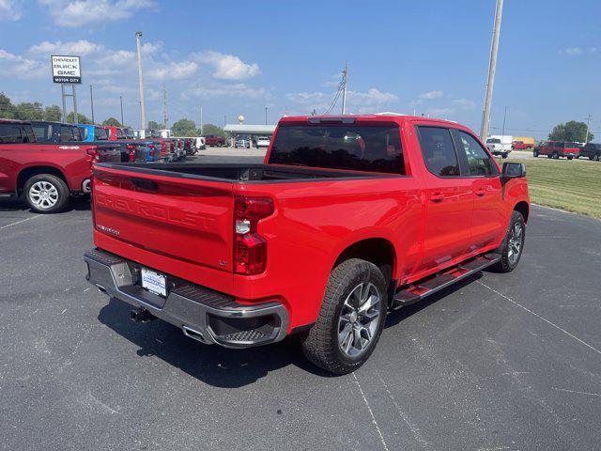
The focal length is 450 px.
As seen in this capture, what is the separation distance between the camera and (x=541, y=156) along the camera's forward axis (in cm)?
5459

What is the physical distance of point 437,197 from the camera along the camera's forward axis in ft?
13.2

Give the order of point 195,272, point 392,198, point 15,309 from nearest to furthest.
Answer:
point 195,272 → point 392,198 → point 15,309

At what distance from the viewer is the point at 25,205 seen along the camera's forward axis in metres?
10.1

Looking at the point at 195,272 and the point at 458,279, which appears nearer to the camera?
the point at 195,272

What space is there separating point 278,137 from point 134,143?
7.58m

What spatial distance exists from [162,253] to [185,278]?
27cm

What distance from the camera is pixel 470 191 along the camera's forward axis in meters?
4.62

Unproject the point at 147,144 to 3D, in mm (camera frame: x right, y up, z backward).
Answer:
(-4114, 2190, -12219)

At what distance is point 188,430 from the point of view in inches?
107

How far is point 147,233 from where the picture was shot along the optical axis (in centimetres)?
313

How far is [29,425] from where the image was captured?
8.90 feet

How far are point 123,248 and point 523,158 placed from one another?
168 feet

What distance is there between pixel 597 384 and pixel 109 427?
345 centimetres

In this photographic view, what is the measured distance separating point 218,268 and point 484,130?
50.2 ft

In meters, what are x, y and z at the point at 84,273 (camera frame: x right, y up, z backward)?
(-2.61, -0.58, -5.47)

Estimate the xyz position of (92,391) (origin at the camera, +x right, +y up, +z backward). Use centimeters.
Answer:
(-142, -113, -309)

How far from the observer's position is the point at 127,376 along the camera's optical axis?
329cm

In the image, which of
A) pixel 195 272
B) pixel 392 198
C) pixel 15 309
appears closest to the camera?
pixel 195 272

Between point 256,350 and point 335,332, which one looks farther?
point 256,350

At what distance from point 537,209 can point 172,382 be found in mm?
11161

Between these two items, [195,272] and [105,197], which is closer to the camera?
[195,272]

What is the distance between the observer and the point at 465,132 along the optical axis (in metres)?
4.91
